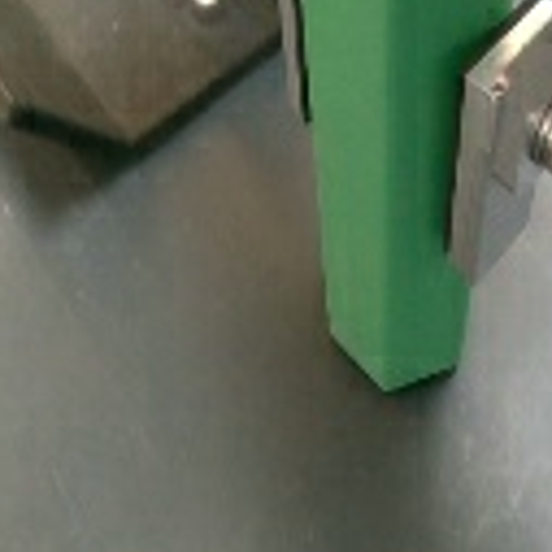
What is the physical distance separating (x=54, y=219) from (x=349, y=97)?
114 mm

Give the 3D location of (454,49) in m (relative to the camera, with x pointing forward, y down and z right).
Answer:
(0.121, -0.031, 0.032)

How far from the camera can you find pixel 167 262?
202 mm

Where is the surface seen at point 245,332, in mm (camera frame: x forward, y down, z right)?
(190, 12, -8)

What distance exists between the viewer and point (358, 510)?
6.51 inches

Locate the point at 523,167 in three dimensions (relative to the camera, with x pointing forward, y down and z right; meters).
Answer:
(0.122, -0.015, 0.046)

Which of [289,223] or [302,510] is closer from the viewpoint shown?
[302,510]

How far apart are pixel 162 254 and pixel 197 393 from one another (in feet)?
0.12

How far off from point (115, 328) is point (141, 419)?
0.02 metres

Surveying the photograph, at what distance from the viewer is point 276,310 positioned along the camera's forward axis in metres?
0.19

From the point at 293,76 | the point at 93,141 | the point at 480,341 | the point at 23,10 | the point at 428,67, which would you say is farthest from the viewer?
the point at 23,10

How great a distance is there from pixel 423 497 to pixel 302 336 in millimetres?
47

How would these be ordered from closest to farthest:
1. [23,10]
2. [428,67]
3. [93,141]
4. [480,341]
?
[428,67] → [480,341] → [93,141] → [23,10]

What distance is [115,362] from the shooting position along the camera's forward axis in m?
0.19

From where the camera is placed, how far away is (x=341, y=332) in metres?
0.18

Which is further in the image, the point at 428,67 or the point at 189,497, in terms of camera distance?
the point at 189,497

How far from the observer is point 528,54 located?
0.367ft

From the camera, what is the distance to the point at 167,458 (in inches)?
6.94

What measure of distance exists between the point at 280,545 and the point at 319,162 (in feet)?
0.23

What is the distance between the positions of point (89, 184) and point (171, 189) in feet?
0.08

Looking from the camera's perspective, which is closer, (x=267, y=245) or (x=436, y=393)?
(x=436, y=393)

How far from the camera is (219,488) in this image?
17.2 centimetres

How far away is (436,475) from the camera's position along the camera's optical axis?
16.7 centimetres
